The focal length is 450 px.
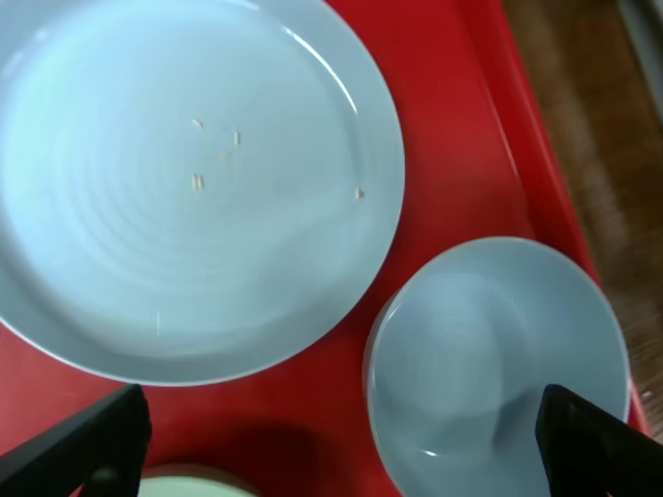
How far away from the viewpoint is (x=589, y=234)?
252 millimetres

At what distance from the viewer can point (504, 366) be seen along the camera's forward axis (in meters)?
0.226

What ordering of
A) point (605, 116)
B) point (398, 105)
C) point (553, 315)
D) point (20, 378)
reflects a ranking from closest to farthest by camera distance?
1. point (20, 378)
2. point (553, 315)
3. point (398, 105)
4. point (605, 116)

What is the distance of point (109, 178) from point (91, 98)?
0.120ft

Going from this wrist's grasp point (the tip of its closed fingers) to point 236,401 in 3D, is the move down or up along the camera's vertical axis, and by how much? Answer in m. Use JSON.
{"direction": "down", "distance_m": 0.034}

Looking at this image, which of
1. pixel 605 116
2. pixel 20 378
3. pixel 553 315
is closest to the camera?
pixel 20 378

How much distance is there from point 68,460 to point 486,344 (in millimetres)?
198

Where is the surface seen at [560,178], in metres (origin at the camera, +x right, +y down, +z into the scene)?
(0.121, -0.037, 0.231)

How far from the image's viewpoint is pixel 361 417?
0.697 ft

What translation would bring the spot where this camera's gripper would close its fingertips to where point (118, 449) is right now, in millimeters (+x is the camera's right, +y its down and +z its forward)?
(-42, 4, -11)

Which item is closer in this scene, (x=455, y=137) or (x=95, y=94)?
(x=95, y=94)

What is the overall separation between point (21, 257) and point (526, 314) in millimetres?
231

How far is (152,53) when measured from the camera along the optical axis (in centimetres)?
20.7

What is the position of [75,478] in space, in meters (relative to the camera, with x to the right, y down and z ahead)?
(-0.041, 0.037, 0.072)

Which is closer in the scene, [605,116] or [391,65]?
[391,65]

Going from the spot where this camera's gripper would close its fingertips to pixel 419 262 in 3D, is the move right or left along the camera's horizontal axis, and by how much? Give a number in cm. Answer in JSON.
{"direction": "right", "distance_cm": 4.2}

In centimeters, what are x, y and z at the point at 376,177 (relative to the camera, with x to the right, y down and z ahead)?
(2.2, -3.5, 21.9)

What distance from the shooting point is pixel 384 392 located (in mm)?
212

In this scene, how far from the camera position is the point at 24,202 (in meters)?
0.191

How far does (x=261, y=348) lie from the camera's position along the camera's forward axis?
0.656ft

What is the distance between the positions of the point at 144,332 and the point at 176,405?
3.5 cm

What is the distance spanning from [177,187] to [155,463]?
4.73 inches

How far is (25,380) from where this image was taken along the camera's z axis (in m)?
0.186

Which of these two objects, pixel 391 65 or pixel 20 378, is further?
pixel 391 65

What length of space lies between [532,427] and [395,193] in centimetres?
13.4

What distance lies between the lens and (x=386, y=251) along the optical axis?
209 mm

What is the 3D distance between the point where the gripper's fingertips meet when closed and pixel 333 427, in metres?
0.125
